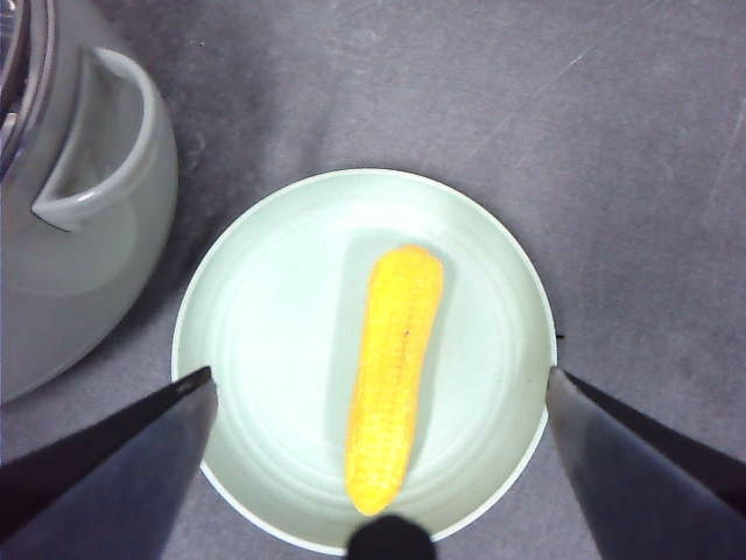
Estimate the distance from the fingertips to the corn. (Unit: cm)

12.4

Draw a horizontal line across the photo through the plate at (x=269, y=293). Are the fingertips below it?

yes

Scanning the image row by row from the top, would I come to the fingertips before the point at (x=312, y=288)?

no

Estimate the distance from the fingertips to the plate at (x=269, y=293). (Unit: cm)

18.3

